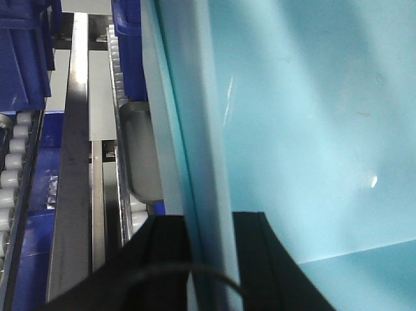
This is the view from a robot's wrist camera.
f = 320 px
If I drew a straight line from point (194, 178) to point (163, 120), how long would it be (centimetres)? 3.7
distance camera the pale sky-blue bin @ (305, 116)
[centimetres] 21.4
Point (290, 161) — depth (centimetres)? 21.2
